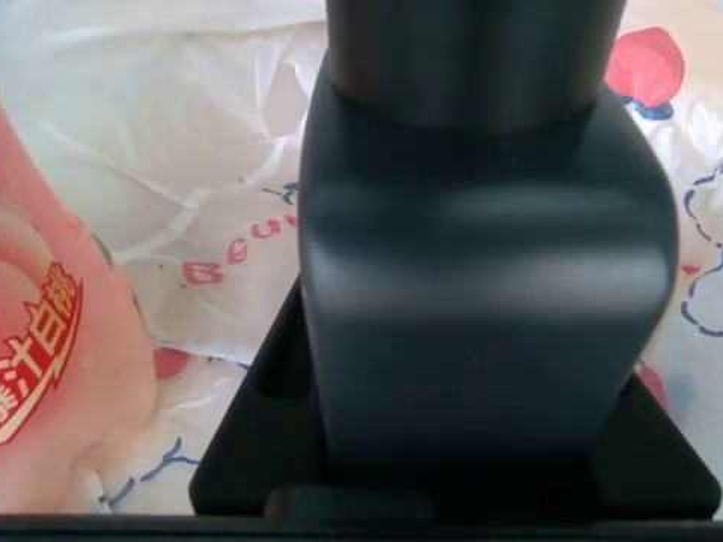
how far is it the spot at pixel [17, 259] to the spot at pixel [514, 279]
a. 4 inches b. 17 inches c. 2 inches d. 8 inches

a

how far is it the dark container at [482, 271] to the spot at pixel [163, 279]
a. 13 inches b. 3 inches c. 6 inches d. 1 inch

c

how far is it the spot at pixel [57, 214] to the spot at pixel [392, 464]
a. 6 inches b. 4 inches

b

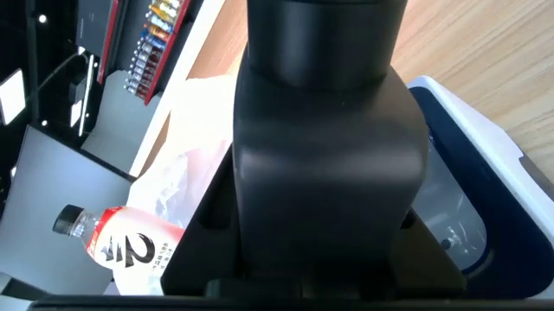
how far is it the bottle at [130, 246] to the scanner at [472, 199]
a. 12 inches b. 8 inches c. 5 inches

a

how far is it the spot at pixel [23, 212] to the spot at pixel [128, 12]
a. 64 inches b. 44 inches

a

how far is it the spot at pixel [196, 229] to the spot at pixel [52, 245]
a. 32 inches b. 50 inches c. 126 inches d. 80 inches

a

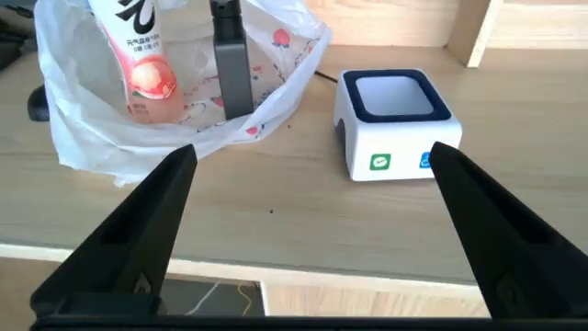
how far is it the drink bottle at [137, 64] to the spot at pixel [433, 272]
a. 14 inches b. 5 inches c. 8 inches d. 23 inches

a

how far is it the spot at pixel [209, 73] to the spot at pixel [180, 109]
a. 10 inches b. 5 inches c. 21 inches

b

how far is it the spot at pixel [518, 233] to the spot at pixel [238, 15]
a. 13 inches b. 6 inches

a

